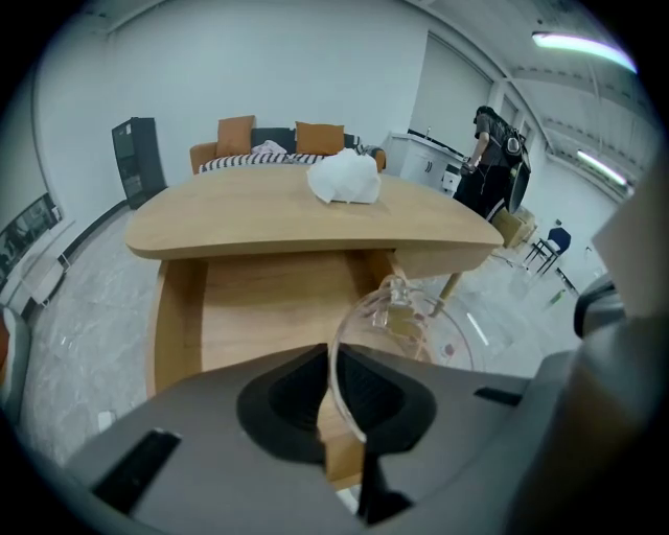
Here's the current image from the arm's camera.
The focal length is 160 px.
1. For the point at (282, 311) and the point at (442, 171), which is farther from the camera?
the point at (442, 171)
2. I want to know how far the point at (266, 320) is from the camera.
~0.208 meters
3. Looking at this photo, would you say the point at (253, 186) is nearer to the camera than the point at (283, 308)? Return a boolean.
false
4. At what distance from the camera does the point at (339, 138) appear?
~1.382 meters
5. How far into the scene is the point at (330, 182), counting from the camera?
~0.203 meters
